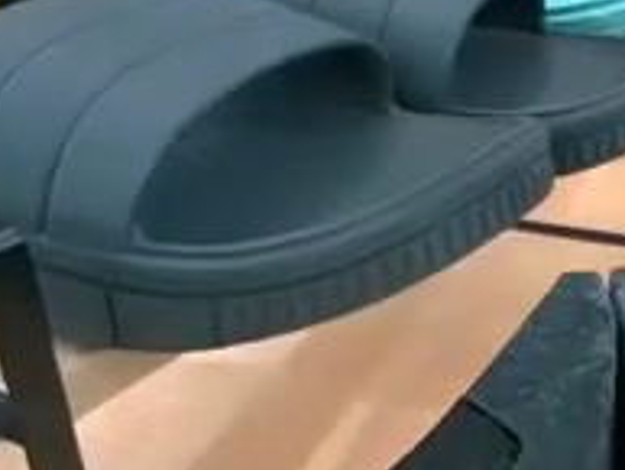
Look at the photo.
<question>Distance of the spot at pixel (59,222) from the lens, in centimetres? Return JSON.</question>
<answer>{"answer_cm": 22.1}</answer>
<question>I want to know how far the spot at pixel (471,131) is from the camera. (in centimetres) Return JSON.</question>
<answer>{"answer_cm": 23.4}</answer>
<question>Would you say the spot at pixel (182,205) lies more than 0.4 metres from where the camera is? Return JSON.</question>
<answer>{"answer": false}</answer>
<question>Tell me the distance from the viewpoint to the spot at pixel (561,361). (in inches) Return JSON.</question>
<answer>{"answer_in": 3.2}</answer>
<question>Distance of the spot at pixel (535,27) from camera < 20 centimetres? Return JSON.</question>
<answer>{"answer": false}</answer>
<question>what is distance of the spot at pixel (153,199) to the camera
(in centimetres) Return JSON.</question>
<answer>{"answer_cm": 21.8}</answer>
